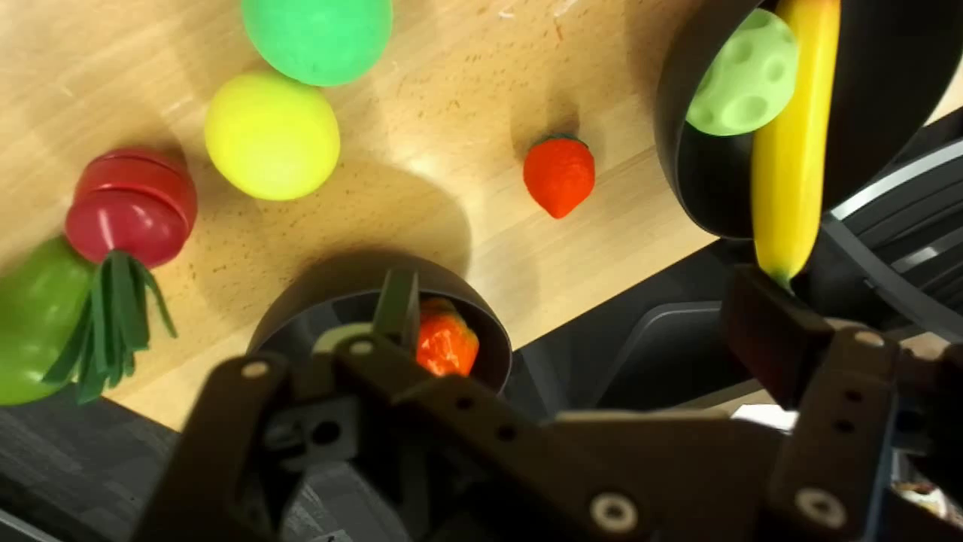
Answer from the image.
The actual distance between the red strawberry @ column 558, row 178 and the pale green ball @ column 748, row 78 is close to 107 mm.
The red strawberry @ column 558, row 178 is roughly 44 mm across.
